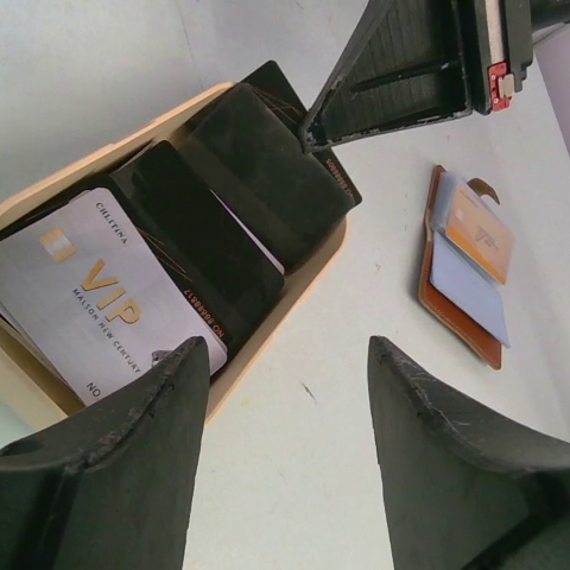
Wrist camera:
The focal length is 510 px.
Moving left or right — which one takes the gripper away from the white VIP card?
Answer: Right.
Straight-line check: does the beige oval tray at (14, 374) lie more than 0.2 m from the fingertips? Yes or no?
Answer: No.
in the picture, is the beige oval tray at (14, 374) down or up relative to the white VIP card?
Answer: Down.
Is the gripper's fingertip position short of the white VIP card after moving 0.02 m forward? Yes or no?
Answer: Yes.
